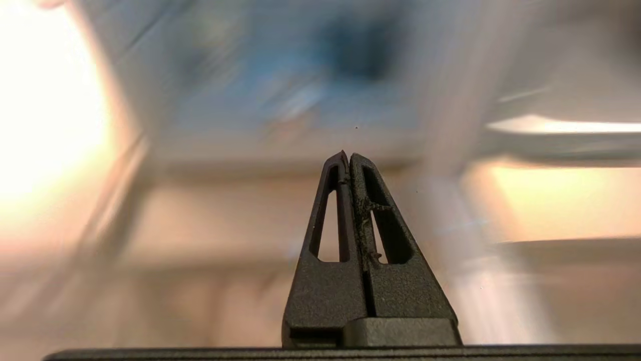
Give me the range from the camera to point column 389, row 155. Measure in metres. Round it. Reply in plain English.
Looks like 0.41m.
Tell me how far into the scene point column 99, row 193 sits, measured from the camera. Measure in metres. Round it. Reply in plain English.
0.36m.
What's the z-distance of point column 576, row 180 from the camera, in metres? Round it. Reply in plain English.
Approximately 0.46m.
